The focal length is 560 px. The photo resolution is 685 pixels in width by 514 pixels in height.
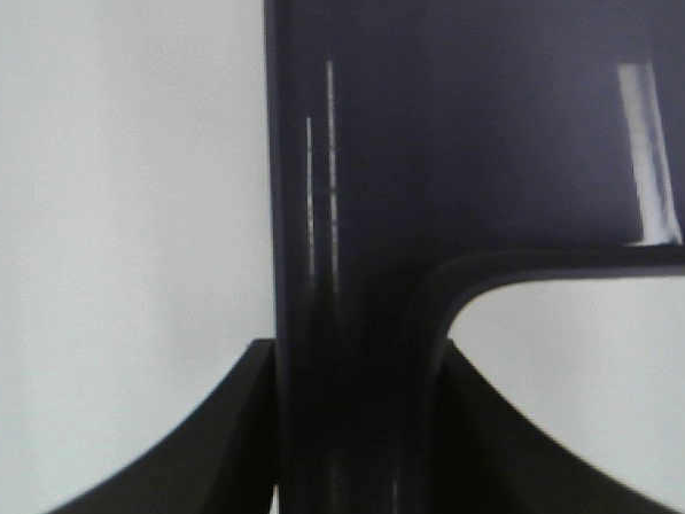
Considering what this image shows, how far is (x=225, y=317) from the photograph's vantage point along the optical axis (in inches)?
9.20

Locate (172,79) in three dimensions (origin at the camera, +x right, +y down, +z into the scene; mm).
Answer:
(-70, -73, 232)

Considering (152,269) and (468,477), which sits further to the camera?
(152,269)

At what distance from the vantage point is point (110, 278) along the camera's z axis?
0.760 ft

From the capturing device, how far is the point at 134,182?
9.11 inches

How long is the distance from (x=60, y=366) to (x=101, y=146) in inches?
3.53

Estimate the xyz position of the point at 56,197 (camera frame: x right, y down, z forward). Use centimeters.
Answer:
(-11.5, -2.4, 23.0)

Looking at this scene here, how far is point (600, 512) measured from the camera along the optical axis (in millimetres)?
63

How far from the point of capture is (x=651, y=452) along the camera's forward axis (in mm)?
241

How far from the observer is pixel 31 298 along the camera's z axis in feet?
0.76

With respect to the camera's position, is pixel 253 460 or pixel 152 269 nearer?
pixel 253 460

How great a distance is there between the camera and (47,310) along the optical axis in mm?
231

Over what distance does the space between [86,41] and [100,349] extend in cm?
12.5

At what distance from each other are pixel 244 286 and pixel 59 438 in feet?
0.31

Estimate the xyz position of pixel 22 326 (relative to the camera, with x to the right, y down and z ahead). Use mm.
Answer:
(-127, 27, 231)

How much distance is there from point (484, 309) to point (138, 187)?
5.96 inches

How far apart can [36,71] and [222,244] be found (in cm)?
10.2

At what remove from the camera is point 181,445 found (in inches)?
3.14

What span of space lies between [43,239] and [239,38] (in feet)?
0.37

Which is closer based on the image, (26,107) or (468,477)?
(468,477)

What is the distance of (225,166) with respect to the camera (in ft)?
0.76
